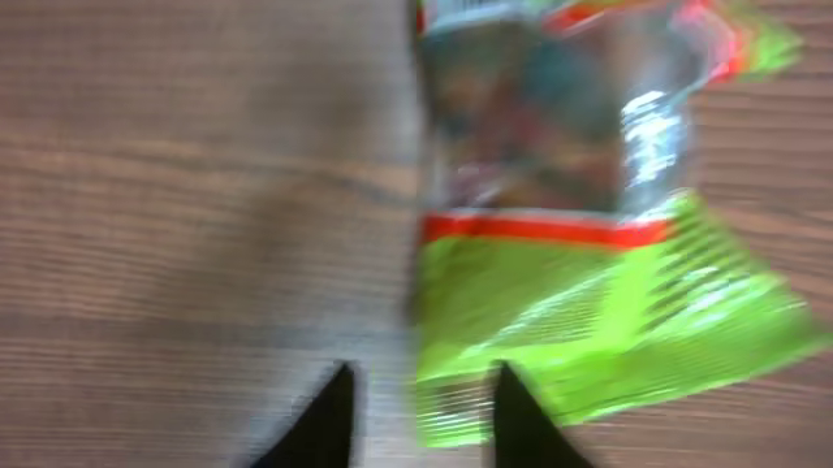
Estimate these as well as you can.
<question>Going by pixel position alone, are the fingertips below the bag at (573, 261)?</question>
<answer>Yes.</answer>
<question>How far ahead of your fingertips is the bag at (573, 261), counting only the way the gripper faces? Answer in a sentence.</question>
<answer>For the fingertips to be even with the bag at (573, 261), the arm must advance 0.052 m.</answer>
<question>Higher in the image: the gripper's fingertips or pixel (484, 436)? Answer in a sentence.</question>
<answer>In the image, the gripper's fingertips appear higher than pixel (484, 436).</answer>
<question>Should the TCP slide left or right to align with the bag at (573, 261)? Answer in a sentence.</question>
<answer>In this image, the bag at (573, 261) sits on the gripper's right.</answer>
